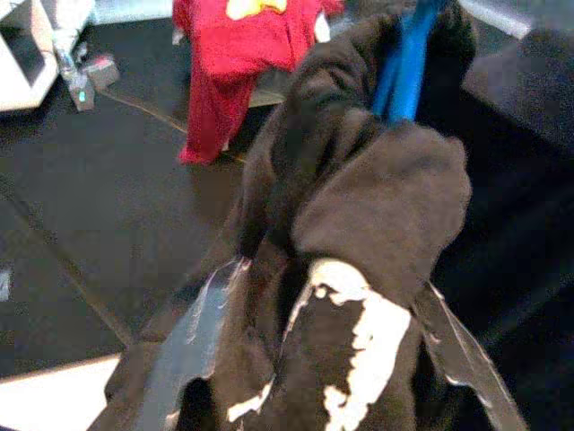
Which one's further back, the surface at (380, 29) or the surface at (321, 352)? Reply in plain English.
The surface at (380, 29) sits farther back.
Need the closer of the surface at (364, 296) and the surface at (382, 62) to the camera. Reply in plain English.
It looks like the surface at (364, 296) is nearer.
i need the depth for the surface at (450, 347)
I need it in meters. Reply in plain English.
It's about 0.068 metres away.
